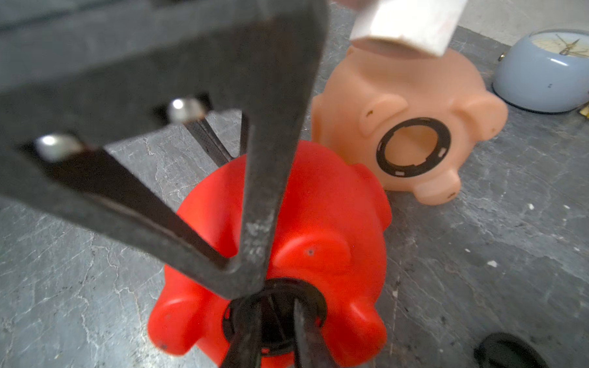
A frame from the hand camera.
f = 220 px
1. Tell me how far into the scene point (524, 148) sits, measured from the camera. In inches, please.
9.3 inches.
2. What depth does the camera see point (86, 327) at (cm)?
15.1 centimeters.
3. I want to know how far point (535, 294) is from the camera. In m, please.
0.163 meters.
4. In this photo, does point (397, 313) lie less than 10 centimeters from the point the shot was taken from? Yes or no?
No.
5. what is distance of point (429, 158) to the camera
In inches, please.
6.2 inches.
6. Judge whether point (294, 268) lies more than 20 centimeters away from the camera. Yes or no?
No.
